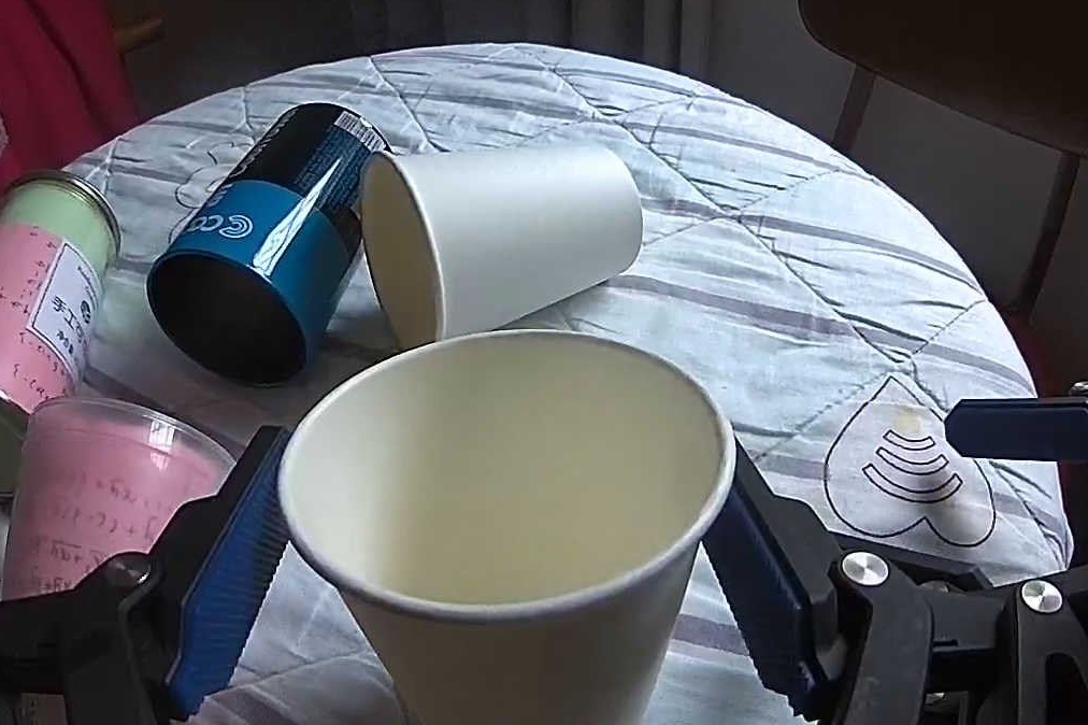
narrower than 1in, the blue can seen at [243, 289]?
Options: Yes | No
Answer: No
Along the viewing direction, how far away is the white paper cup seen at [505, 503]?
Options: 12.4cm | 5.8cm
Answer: 12.4cm
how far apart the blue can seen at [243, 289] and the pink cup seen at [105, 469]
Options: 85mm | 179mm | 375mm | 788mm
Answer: 85mm
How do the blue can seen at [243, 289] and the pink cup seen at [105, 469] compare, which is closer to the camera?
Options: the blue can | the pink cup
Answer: the pink cup
